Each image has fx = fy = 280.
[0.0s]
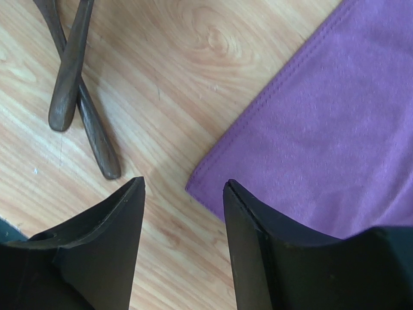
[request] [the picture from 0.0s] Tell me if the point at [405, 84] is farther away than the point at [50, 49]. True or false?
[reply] true
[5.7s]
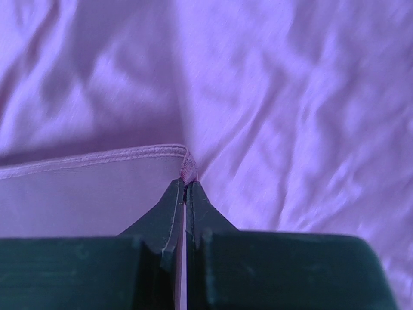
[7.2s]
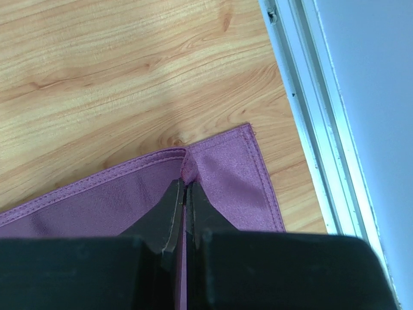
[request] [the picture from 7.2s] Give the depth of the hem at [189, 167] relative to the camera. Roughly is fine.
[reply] Looks like 7 inches.
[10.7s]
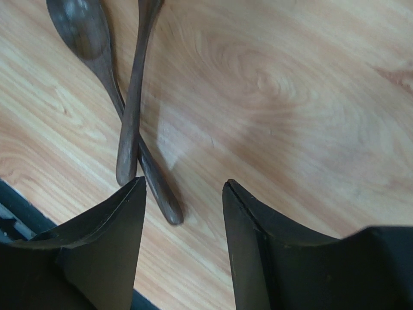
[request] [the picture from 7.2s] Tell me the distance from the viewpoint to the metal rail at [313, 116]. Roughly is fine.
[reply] It's 9 inches away.
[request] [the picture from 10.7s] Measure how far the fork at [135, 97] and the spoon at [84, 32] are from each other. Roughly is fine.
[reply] About 2 inches apart.
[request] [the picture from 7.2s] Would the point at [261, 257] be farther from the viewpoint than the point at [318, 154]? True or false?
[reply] false
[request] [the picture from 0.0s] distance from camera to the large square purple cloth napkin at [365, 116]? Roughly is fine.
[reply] Its depth is about 7 inches.
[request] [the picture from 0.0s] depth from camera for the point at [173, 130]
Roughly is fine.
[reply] The point at [173, 130] sits about 6 inches away.
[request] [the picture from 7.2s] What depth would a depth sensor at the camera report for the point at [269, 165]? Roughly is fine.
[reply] It's about 8 inches away.
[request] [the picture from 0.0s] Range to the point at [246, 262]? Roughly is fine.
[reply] Depth: 4 inches.
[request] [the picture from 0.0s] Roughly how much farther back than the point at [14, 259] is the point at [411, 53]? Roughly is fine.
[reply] Roughly 5 inches.
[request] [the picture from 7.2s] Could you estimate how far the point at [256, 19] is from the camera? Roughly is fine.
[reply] Looks like 7 inches.
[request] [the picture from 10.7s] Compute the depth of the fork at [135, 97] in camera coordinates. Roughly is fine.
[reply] 6 inches from the camera.
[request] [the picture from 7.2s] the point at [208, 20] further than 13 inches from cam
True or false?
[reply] false
